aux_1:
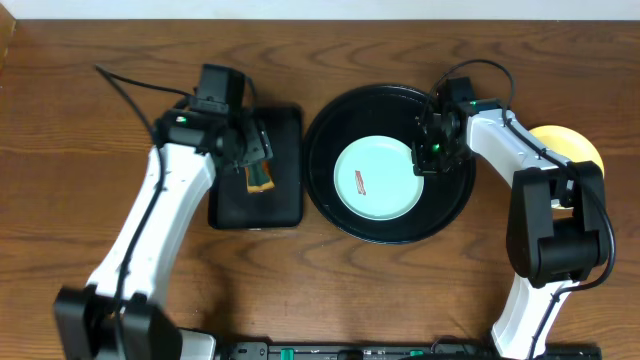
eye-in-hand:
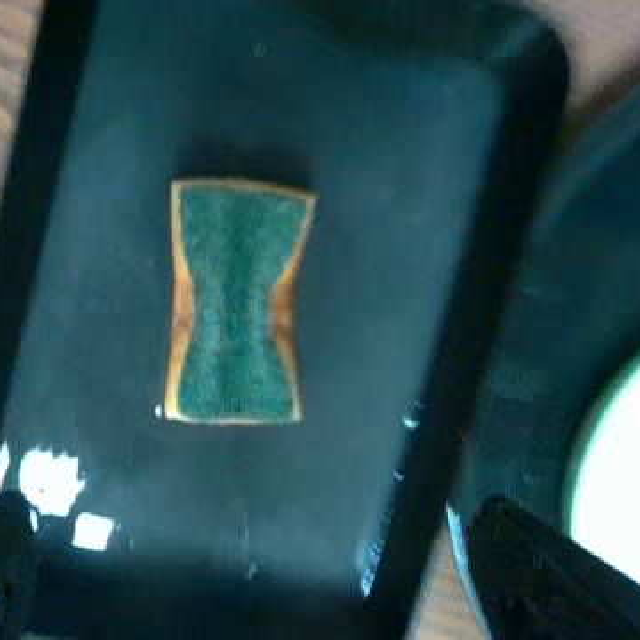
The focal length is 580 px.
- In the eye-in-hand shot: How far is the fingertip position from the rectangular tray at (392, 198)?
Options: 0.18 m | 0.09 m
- 0.18 m
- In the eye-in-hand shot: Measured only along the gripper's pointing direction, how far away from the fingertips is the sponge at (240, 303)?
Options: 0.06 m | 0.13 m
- 0.13 m
